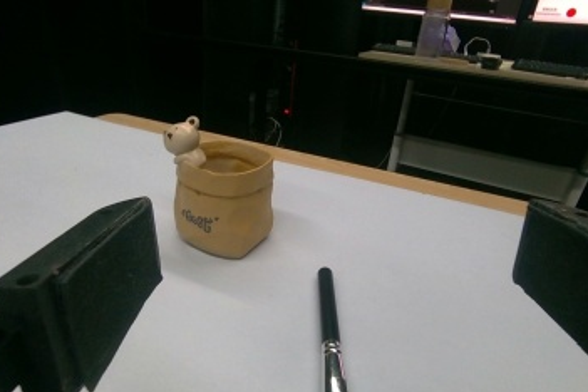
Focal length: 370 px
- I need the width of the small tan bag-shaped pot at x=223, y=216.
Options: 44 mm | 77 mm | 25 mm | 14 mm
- 77 mm
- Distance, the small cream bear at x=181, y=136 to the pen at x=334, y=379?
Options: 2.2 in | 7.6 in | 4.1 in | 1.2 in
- 7.6 in
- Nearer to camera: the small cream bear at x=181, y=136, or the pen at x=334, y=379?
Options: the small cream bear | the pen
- the pen
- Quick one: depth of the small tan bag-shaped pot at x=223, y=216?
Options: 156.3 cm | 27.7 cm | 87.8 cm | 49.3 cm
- 27.7 cm
